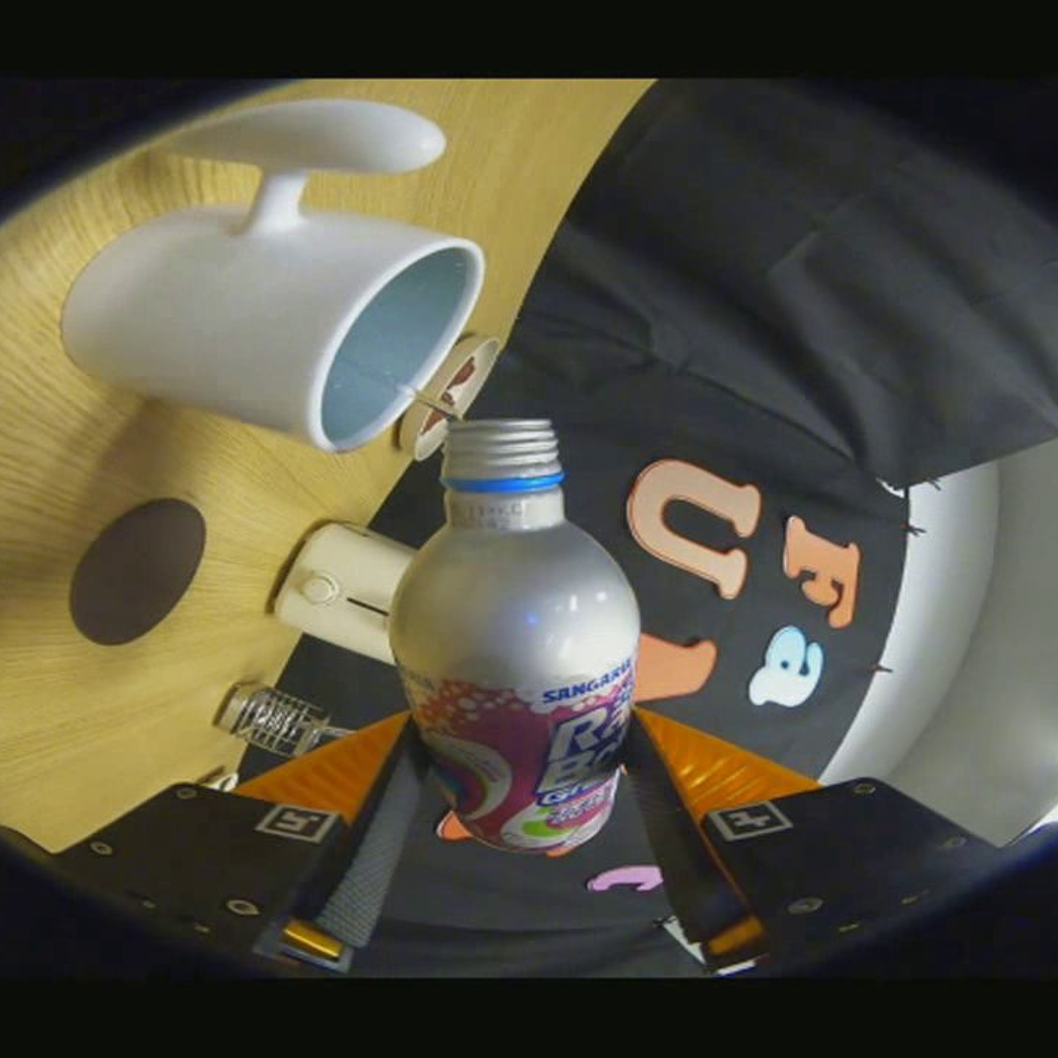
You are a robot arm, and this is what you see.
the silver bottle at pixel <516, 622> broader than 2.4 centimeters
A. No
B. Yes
B.
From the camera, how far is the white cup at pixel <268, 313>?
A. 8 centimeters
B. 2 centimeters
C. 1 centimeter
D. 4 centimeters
A.
